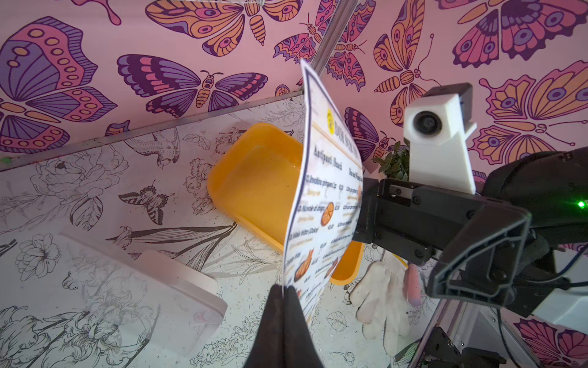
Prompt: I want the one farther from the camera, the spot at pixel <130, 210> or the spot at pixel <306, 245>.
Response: The spot at pixel <130, 210>

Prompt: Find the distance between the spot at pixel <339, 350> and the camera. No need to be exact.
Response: About 16in

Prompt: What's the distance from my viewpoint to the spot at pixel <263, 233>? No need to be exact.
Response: About 15in

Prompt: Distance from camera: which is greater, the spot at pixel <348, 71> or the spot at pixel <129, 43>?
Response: The spot at pixel <348, 71>

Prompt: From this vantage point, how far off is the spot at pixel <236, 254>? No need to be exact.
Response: About 17in

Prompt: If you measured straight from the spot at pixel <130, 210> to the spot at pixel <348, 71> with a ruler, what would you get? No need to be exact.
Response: About 27in

